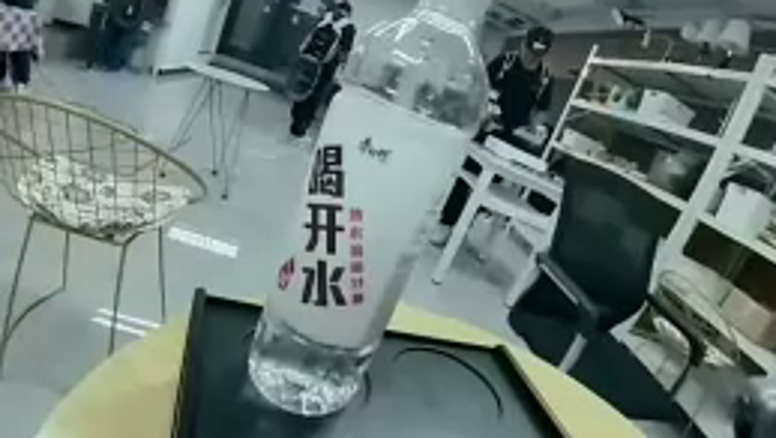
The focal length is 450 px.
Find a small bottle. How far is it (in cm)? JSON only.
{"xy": [405, 112], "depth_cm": 16.7}
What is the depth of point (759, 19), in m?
2.67
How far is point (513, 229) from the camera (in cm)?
407.0
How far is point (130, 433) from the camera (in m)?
0.25
